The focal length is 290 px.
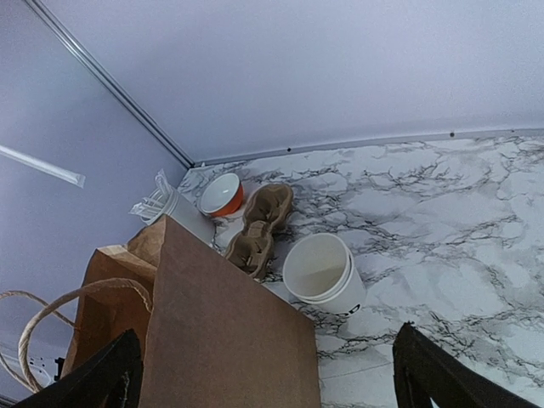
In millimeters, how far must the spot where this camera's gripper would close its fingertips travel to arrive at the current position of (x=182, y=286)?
127

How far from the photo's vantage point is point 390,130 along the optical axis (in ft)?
1.886

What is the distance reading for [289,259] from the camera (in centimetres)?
37.4

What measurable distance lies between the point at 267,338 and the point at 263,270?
246 mm

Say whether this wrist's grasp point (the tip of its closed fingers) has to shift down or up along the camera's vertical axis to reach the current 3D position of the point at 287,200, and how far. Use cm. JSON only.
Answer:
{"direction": "up", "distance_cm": 5.5}

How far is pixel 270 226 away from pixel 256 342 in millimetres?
302

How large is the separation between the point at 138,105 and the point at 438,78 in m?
0.861

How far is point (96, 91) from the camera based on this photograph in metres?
0.783

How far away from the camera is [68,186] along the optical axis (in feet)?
2.376

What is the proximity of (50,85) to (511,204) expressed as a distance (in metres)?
1.125

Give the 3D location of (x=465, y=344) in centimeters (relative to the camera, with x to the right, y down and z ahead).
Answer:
(25.6, 18.3, 28.3)

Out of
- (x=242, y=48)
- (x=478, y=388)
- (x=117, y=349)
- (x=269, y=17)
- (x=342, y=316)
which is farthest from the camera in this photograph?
(x=242, y=48)

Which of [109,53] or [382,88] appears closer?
[382,88]

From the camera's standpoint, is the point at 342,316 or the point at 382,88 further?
the point at 382,88

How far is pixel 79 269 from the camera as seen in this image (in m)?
0.740

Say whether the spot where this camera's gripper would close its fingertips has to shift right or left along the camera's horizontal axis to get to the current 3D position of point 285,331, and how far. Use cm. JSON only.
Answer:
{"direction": "right", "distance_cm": 2.3}

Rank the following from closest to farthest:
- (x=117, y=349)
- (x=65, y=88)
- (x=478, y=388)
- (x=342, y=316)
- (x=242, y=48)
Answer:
(x=478, y=388), (x=117, y=349), (x=342, y=316), (x=242, y=48), (x=65, y=88)

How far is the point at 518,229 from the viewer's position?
318 mm

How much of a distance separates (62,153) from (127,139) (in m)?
0.230

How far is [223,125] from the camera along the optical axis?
80.7cm

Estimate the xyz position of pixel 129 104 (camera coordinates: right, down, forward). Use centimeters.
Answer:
(-44.6, -32.1, 86.1)

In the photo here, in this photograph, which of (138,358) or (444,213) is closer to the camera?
(138,358)

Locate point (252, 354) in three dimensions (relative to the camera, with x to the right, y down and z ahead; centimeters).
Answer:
(-1.1, 13.8, 24.1)

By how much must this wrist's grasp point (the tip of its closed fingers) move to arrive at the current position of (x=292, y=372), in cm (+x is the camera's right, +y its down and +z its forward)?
(3.1, 14.4, 20.3)

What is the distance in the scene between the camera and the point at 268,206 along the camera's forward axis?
626mm

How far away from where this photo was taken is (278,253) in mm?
557

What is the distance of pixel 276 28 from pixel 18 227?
80.6 centimetres
